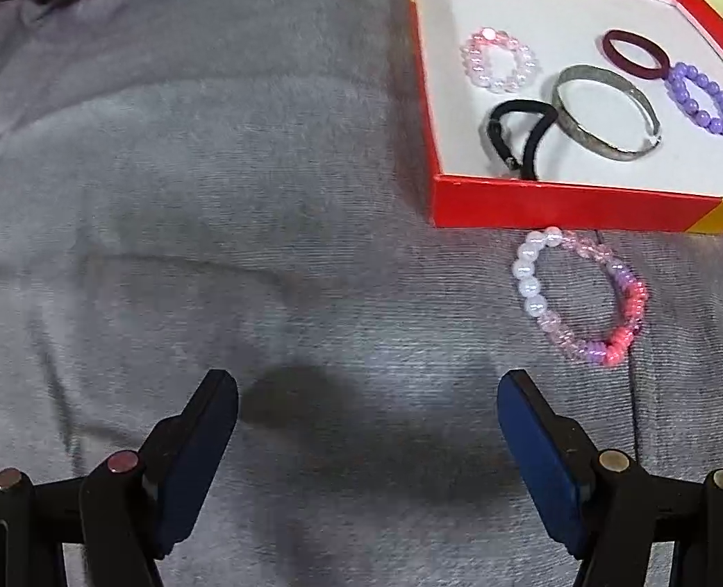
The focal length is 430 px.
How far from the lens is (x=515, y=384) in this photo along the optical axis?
102mm

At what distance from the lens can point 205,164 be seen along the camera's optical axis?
0.585 ft

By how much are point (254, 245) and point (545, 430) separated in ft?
0.393

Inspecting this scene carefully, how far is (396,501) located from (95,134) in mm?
235

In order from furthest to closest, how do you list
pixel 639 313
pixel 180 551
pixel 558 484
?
pixel 639 313, pixel 180 551, pixel 558 484

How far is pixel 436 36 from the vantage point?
21.2cm

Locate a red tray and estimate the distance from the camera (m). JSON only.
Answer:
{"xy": [629, 209], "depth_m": 0.140}

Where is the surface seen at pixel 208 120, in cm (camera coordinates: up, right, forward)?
(8.6, -7.7, 19.1)

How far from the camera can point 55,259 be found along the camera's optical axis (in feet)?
0.528

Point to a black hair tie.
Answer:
(518, 132)

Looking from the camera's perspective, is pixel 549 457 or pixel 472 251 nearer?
pixel 549 457

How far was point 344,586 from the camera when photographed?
10.7 centimetres

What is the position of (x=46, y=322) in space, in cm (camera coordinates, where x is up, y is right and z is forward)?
(-1.5, -13.6, 14.7)

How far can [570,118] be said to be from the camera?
0.557ft

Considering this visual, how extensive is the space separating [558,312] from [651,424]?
2.19 inches

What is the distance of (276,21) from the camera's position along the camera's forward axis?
0.768ft

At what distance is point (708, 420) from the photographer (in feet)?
0.384

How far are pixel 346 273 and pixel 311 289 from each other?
1.4cm

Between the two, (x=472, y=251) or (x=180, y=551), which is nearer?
(x=180, y=551)
